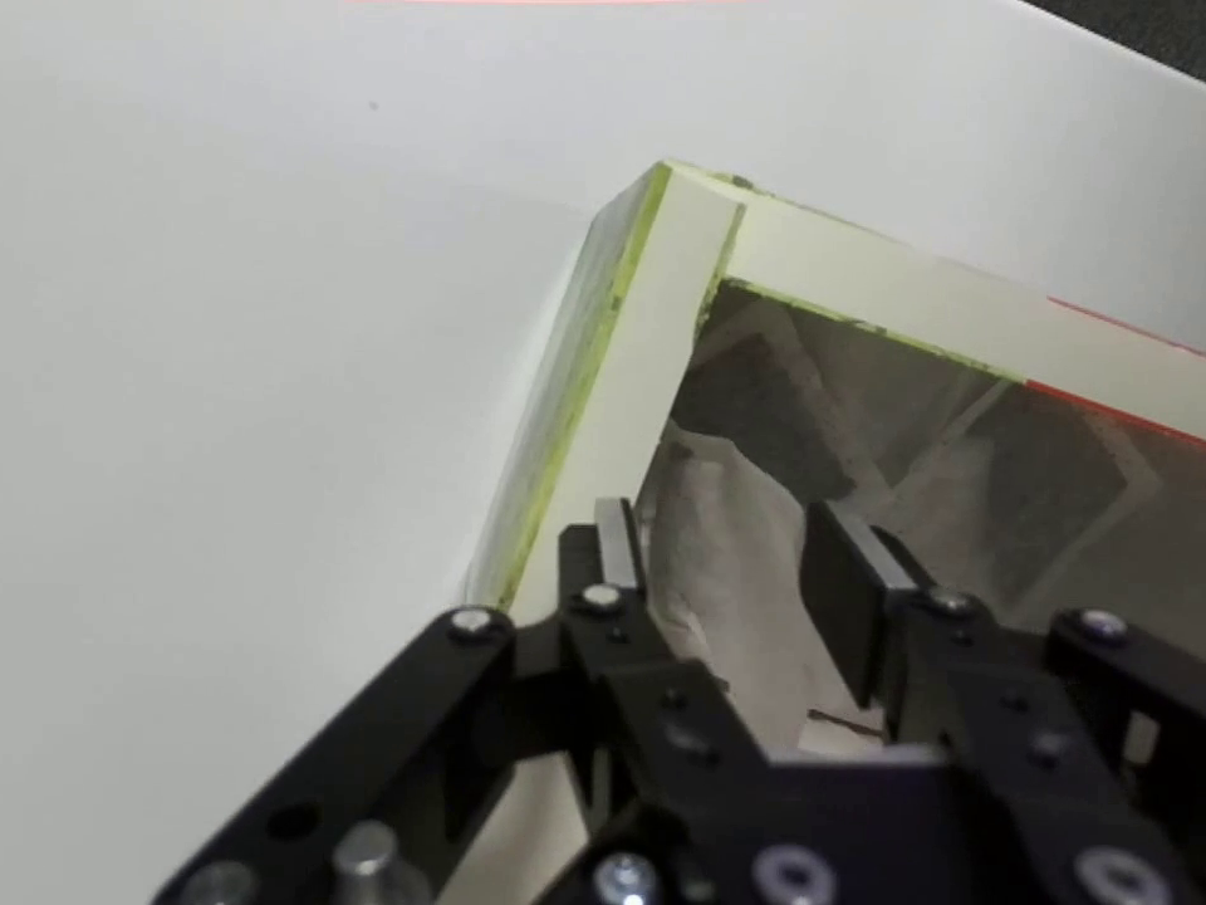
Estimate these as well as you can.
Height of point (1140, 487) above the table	6.2 cm
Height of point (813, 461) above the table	7.5 cm
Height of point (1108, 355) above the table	12.9 cm
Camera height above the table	31.8 cm
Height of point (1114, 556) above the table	6.3 cm
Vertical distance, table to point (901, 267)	12.8 cm
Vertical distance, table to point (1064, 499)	6.5 cm
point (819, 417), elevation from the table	7.5 cm
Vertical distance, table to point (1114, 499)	6.3 cm
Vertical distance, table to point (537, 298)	0.0 cm
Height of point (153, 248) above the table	0.0 cm
